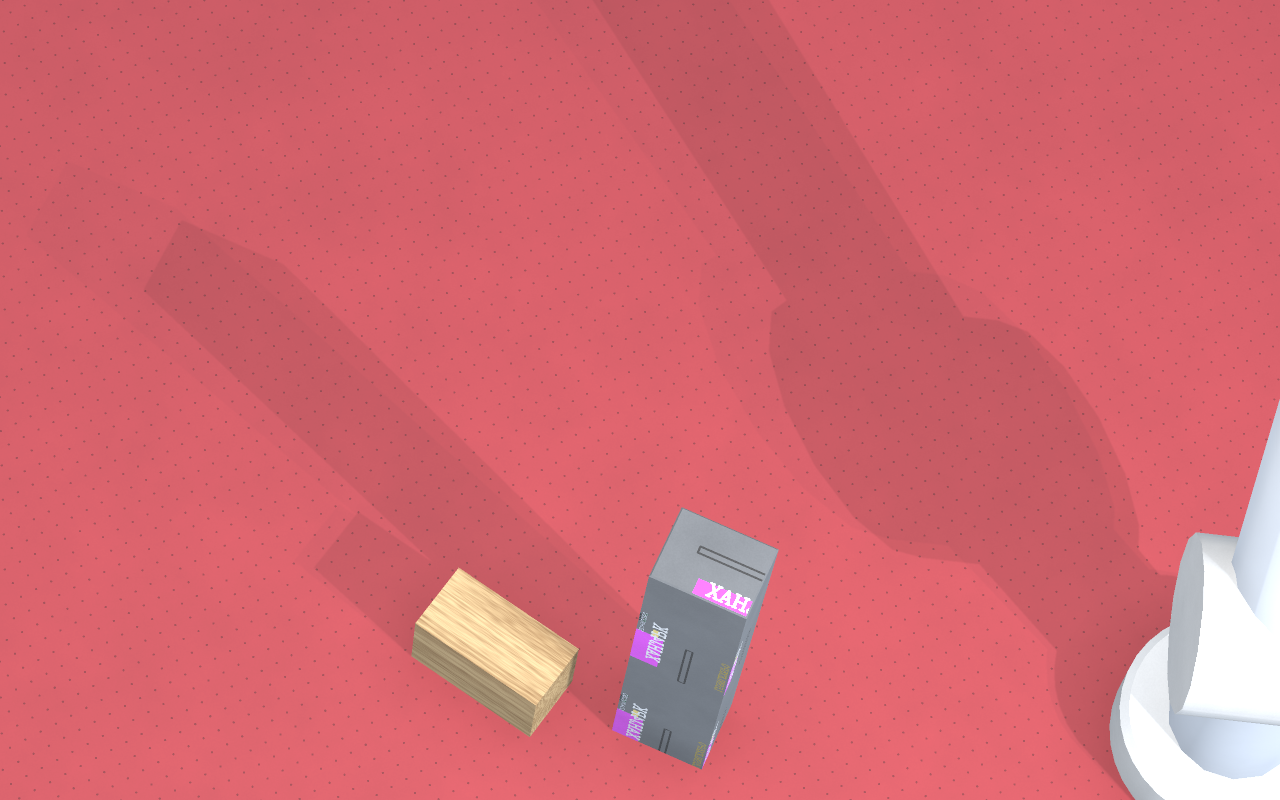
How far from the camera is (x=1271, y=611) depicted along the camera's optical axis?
81.05 inches

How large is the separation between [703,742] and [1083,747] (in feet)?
0.651

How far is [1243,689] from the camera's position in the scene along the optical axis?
2.074 meters

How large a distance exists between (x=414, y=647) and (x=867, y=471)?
255mm

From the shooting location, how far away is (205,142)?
232.9cm

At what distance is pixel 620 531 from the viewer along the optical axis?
2258 millimetres

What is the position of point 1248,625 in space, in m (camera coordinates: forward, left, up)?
(2.066, -0.281, -0.104)

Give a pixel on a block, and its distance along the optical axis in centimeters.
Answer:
(494, 652), 217.8 centimeters

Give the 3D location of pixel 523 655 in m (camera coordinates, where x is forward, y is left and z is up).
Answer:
(2.178, 0.057, -0.124)

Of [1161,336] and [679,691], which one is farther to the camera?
[1161,336]

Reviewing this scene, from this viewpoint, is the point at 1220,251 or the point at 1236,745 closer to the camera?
the point at 1236,745

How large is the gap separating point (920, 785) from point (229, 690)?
34.5cm

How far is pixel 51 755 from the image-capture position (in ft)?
7.158

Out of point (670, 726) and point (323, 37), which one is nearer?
point (670, 726)

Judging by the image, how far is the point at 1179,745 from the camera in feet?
7.214

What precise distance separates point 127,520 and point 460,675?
188mm

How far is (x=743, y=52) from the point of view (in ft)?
7.809

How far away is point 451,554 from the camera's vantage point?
7.365 feet
